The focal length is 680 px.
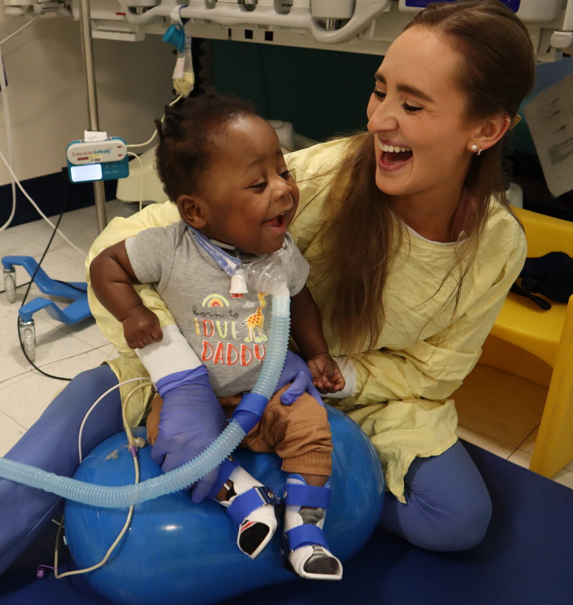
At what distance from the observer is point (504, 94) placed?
1.05 metres

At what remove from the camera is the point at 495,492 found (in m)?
1.42

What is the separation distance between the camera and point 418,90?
1044 millimetres

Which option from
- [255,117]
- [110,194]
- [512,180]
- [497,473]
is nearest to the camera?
[255,117]

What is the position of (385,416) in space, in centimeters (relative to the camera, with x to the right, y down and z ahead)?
(19, 22, 130)

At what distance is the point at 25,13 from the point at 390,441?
1.90m

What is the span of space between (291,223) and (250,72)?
1.82 m

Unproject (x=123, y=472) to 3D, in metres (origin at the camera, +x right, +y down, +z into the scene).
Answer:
(-0.26, 0.27, 1.07)

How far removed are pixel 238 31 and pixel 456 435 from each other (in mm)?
1331

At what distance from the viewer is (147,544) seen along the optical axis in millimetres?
1012

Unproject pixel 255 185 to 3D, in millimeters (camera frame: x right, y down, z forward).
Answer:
(-47, -178, 1035)

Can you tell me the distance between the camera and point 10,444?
1.51 meters

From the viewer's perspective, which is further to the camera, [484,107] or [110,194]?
[110,194]

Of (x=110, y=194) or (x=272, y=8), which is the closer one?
(x=272, y=8)

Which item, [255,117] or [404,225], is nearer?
[255,117]

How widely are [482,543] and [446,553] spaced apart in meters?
0.08

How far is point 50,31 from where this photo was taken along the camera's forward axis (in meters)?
2.53

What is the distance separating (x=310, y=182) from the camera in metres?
1.28

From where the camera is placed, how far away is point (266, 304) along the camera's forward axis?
44.4 inches

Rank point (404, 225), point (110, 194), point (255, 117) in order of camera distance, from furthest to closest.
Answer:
1. point (110, 194)
2. point (404, 225)
3. point (255, 117)

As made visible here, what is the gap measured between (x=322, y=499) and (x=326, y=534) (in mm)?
106

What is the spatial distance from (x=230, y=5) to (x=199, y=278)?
1.01 meters

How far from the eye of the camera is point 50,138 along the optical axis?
8.74 ft
